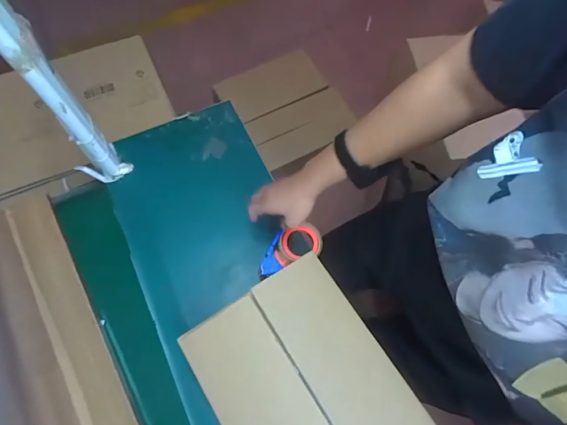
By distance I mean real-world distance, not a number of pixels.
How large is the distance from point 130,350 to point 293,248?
0.386 meters

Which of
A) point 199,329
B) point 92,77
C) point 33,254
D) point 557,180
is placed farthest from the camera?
point 92,77

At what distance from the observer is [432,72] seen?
385 mm

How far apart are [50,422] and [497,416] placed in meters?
0.685

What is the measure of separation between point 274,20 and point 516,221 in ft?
6.432

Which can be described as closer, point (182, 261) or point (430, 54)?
point (182, 261)

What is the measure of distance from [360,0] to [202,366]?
208.4cm

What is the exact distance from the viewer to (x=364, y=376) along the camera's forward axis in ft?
1.645

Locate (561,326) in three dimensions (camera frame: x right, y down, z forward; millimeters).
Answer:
(215, 89, 283)

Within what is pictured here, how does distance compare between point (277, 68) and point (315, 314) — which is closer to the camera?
point (315, 314)

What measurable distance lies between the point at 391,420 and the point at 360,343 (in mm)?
103

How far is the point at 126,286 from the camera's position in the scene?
75.0 centimetres

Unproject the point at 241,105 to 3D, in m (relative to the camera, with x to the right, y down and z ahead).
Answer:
(-0.171, -0.432, 1.384)

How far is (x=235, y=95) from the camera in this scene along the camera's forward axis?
137.1cm

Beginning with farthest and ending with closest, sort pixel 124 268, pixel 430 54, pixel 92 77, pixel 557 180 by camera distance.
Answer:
1. pixel 430 54
2. pixel 92 77
3. pixel 124 268
4. pixel 557 180

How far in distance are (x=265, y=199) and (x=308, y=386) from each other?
0.292 metres

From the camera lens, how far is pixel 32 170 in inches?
36.03

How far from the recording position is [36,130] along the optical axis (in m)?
0.930

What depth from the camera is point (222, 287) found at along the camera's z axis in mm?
699

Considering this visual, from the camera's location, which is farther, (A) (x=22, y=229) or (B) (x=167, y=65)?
(B) (x=167, y=65)

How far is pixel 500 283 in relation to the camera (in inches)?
12.82

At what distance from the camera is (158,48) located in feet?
6.034

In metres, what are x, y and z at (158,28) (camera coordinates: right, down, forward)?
(-0.651, -0.951, 1.750)
